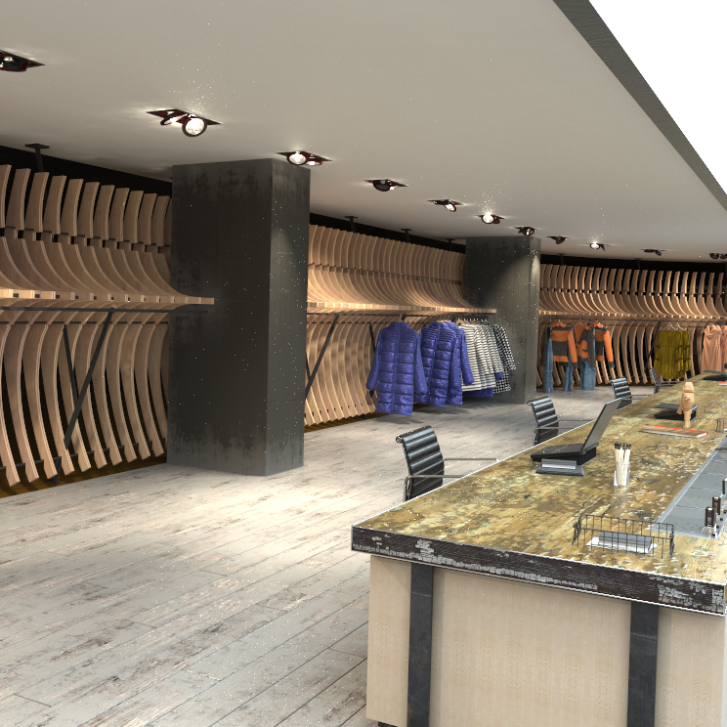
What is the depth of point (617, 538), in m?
2.707
